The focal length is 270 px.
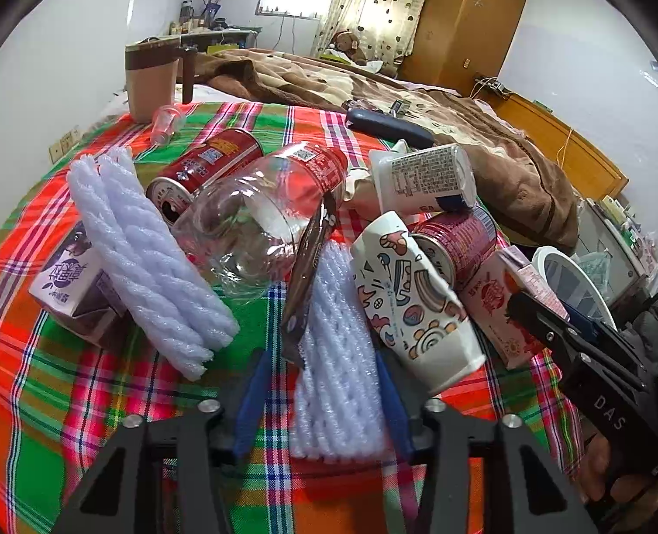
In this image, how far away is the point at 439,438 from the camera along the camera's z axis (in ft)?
0.196

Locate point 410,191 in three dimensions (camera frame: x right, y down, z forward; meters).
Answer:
(0.055, -0.052, 0.172)

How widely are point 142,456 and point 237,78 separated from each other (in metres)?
0.896

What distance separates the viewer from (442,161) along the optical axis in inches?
5.97

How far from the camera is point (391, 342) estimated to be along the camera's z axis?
4.33 inches

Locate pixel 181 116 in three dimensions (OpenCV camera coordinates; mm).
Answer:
(-173, -183, 249)

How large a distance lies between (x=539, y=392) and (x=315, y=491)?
0.174m

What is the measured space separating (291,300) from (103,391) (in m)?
0.106

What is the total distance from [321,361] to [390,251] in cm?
5.4

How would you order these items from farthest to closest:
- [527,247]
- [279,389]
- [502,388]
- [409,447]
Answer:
1. [527,247]
2. [502,388]
3. [279,389]
4. [409,447]

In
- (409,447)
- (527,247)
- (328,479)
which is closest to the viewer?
(409,447)

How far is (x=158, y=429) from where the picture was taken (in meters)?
0.060

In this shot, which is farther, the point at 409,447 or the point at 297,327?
the point at 297,327

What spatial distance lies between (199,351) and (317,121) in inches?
14.68

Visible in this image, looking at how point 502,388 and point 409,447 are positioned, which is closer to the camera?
point 409,447

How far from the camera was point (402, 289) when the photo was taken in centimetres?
10.8

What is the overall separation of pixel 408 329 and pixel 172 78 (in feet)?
1.394

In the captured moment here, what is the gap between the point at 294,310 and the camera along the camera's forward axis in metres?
0.104

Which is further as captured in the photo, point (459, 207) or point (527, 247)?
point (527, 247)

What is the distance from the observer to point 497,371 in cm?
14.5

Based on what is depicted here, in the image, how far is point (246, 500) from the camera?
0.074 metres

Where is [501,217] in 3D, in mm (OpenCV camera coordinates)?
(562, -172, 738)

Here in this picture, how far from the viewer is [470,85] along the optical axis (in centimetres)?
156.3
